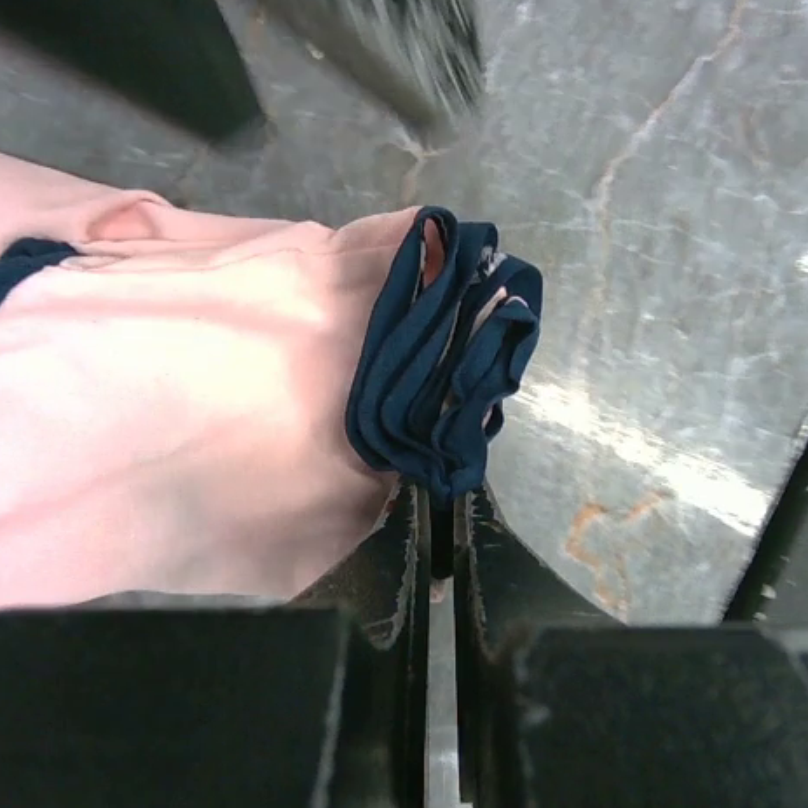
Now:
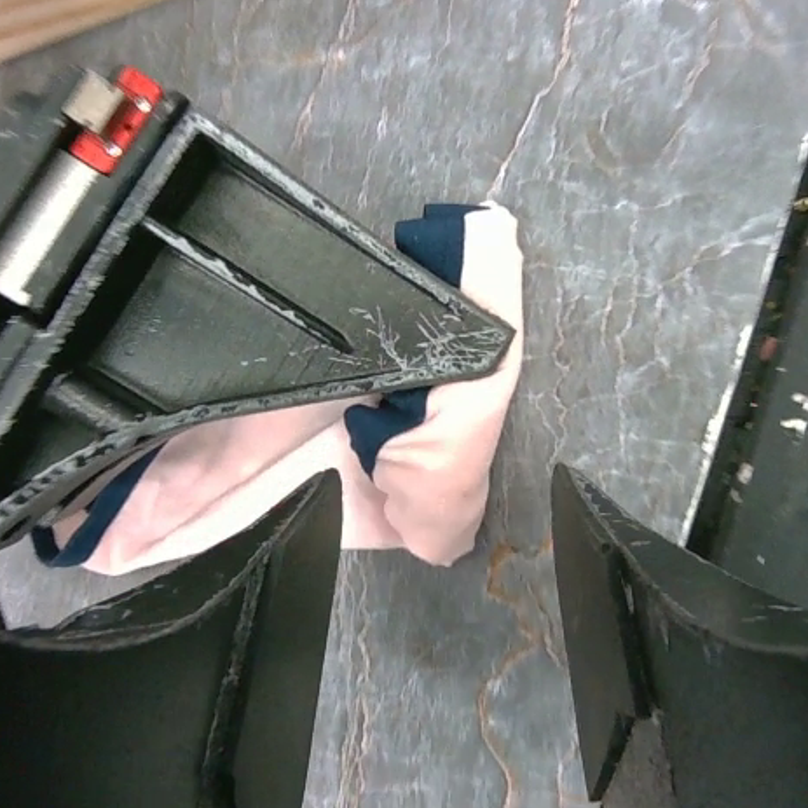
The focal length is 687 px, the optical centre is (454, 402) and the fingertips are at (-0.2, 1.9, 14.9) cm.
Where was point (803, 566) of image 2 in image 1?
out of view
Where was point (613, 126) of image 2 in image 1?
[766, 121]
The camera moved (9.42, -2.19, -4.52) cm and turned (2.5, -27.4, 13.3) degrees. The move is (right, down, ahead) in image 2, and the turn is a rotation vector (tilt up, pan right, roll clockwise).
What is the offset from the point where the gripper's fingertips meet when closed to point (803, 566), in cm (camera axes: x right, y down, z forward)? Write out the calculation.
Same point in image 1: out of view, so can't triangulate
Estimated depth: about 14.3 cm
Right of the camera = (x - centre x) * depth / focal length = (803 - 454) * 14.3 / 687 = 7.3 cm
Down from the camera = (y - centre y) * depth / focal length = (566 - 402) * 14.3 / 687 = 3.4 cm
From the fingertips = (right, down, depth) - fingertips = (7.3, 3.4, 14.3) - (-0.2, 1.9, 14.9) = (7.5, 1.5, -0.6) cm
Would closing now pinch that exact spot? no
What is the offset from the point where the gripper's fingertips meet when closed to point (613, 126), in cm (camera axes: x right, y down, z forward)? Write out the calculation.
Same point in image 1: (766, 121)
Lens distortion: small
With the camera's turn undone = (766, 121) rotated by (-2.5, 27.4, -13.3) degrees = (1183, -89)
Parallax in x = 1183 - 613 = 570 px
Pixels from centre = 1183 - 454 = 729 px
Depth = (focal length * move right - pixels from centre * move ahead) / parallax = (687 * 9.42 - 729 * (-4.52)) / 570 = (6471.54 - (-3295.08)) / 570 = 9766.62 / 570 = 17.1 cm
Right of the camera = (x - centre x) * depth / focal length = (613 - 454) * 17.1 / 687 = 4.0 cm
Down from the camera = (y - centre y) * depth / focal length = (126 - 402) * 17.1 / 687 = -6.9 cm
From the fingertips = (right, down, depth) - fingertips = (4.0, -6.9, 17.1) - (-0.2, 1.9, 14.9) = (4.2, -8.8, 2.2) cm
Would closing now pinch that exact spot? no
